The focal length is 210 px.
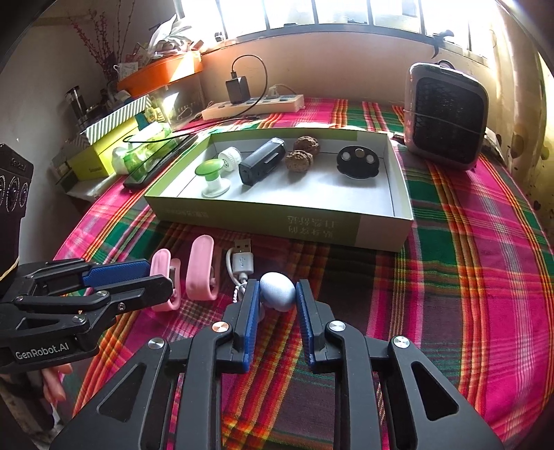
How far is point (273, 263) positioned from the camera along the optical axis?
0.158m

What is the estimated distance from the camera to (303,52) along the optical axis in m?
0.409

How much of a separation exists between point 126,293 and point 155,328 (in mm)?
51

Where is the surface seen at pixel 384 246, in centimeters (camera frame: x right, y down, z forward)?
(8.1, 1.1, 14.3)

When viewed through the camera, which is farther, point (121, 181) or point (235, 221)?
point (121, 181)

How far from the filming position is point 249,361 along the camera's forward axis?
2.73 inches

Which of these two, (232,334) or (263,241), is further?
(263,241)

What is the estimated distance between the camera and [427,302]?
114mm

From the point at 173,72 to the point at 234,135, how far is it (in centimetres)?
38.8

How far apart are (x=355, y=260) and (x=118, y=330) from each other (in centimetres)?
20.4

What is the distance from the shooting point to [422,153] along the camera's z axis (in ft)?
0.719

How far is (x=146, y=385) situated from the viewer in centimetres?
4.4

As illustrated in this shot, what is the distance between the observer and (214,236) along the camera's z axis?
0.609 ft

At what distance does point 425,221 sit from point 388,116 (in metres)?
0.314

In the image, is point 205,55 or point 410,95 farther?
point 205,55

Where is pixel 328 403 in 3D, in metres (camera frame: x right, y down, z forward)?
(0.029, 0.096, 0.088)

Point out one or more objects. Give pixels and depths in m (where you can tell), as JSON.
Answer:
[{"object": "white USB cable", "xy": [242, 267]}, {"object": "open cardboard box", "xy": [381, 228], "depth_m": 0.131}, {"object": "small heater", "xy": [447, 114]}]

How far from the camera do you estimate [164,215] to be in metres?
0.202
